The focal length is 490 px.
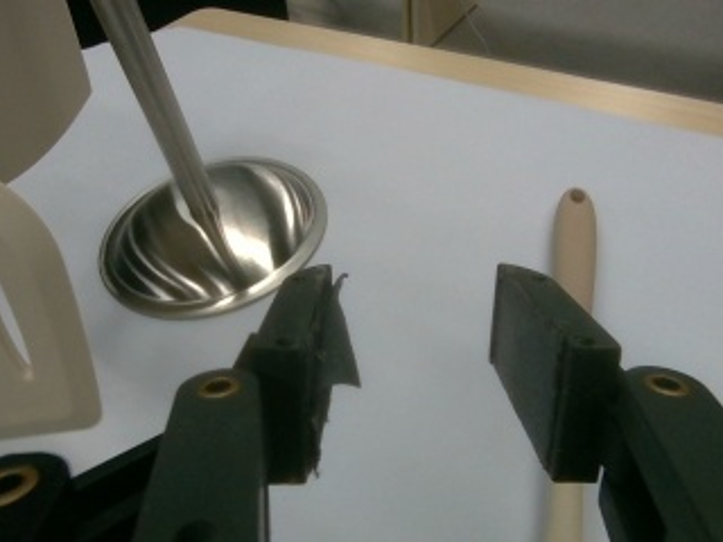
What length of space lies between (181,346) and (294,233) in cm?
9.5

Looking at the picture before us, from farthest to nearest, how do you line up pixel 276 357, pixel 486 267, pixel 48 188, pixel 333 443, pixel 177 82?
1. pixel 177 82
2. pixel 48 188
3. pixel 486 267
4. pixel 333 443
5. pixel 276 357

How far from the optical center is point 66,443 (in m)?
0.235

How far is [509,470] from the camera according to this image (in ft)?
0.669

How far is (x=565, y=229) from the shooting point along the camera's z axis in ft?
0.895

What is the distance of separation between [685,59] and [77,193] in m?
1.861

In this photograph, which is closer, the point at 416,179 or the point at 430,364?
the point at 430,364

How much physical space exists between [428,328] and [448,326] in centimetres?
1.1

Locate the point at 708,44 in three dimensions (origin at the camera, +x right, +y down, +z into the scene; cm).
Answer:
(116.8, -76.5, 162.1)

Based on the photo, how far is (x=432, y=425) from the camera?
0.222 metres

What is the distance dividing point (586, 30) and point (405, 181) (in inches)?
71.88

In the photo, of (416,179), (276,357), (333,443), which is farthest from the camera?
(416,179)

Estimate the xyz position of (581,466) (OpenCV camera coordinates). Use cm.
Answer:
(3.4, 3.0, 7.4)

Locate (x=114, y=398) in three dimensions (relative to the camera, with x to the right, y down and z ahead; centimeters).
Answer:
(-12.5, 6.5, 24.9)

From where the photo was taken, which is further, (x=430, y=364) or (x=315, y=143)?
(x=315, y=143)

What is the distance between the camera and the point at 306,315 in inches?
3.32

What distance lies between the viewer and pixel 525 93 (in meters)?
0.424

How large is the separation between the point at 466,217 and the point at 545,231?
0.158 ft

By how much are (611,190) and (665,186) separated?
34mm

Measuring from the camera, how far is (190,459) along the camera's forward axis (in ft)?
0.184

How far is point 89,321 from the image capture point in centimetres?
28.4

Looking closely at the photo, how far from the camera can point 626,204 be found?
0.302 meters

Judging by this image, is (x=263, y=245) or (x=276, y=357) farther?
(x=263, y=245)
